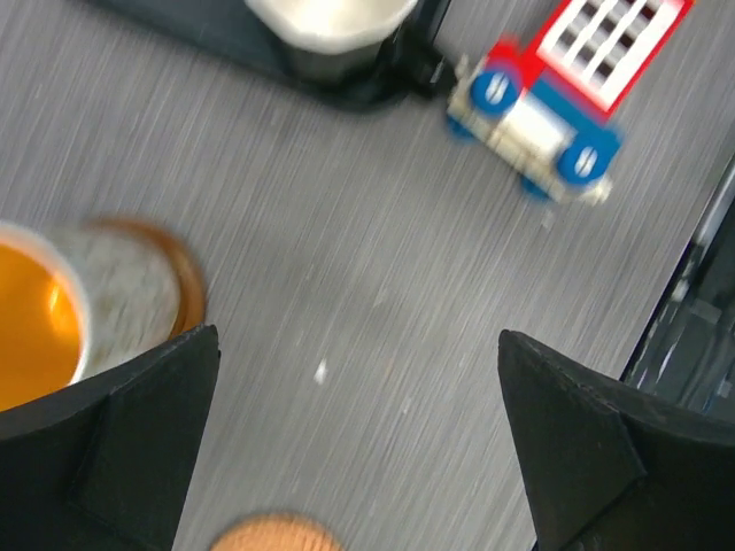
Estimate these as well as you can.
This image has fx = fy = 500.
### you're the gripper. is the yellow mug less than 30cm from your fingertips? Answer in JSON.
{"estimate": true}

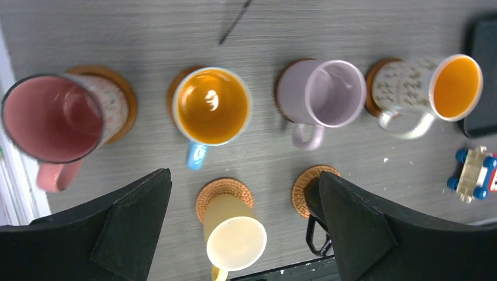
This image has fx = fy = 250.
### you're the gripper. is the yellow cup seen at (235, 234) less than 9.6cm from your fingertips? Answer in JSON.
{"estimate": false}

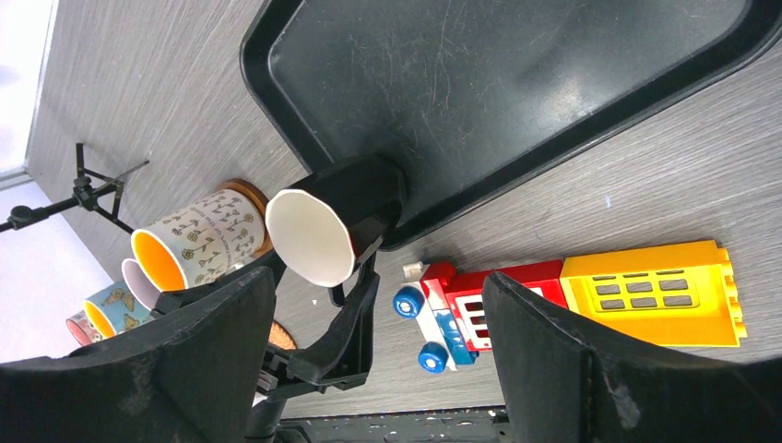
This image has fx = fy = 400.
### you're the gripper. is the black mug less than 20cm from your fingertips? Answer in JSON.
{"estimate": true}

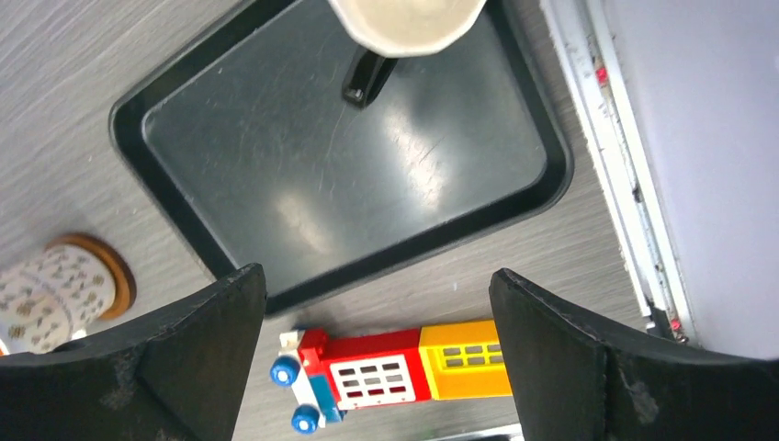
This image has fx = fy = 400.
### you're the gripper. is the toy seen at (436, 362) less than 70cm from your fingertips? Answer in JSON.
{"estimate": true}

